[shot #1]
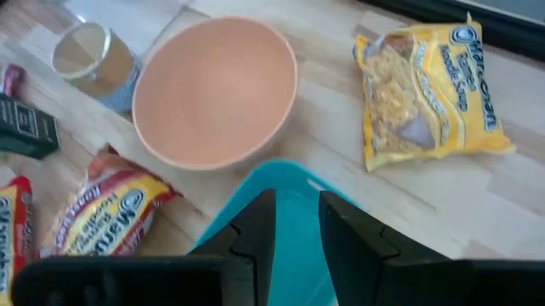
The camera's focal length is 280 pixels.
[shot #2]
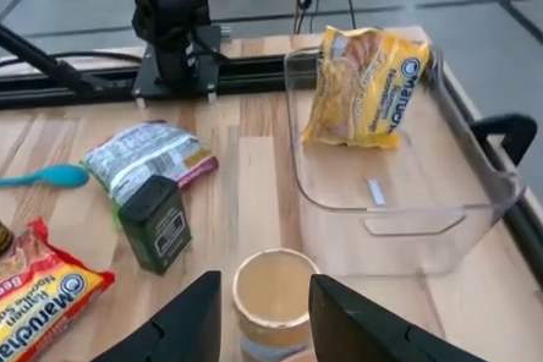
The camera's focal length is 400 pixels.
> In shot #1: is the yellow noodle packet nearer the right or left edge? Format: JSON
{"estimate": "right"}
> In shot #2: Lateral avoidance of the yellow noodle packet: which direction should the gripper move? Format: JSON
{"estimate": "left"}
